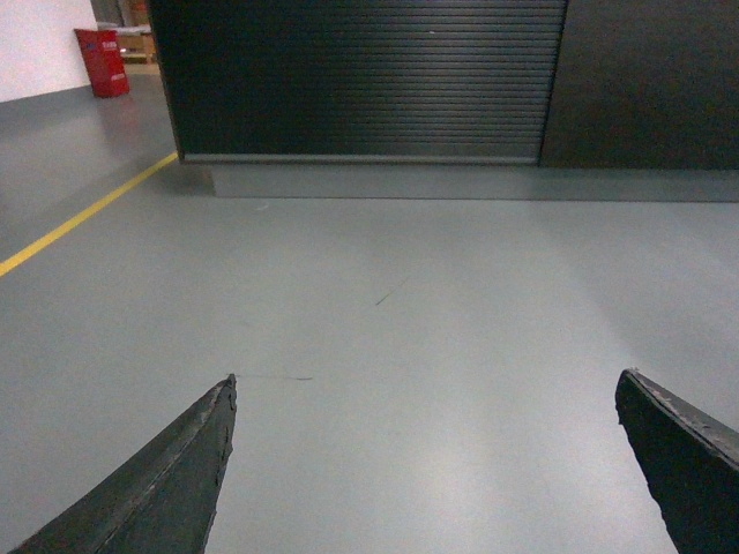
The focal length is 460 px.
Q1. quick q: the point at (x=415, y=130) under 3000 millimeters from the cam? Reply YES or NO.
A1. YES

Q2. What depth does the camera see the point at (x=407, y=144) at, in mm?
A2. I'd say 1611 millimeters.

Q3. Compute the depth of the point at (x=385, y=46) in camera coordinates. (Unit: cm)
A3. About 146.2 centimeters from the camera.

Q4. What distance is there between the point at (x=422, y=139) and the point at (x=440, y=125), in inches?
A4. Somewhere around 3.0 inches.

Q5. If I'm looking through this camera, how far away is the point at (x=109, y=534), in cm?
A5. About 6.2 centimeters from the camera.

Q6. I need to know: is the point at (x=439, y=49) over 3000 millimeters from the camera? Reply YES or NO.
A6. NO

